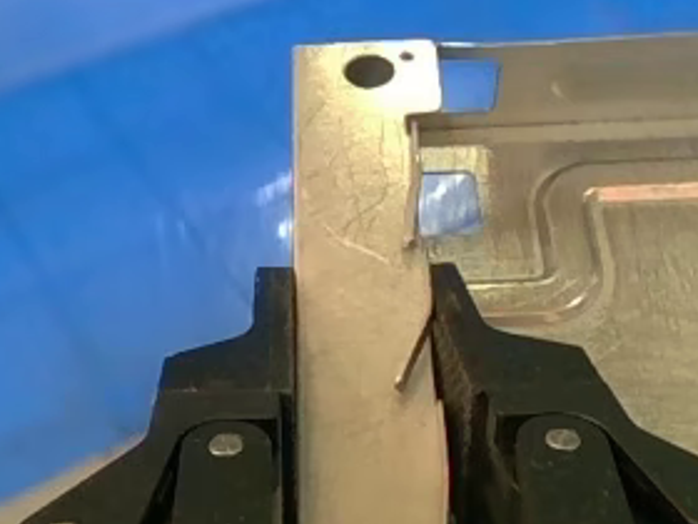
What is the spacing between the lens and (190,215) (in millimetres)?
352

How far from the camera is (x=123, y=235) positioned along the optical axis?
0.346 m

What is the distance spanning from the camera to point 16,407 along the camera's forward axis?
0.297 m

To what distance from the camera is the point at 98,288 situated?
1.081 feet
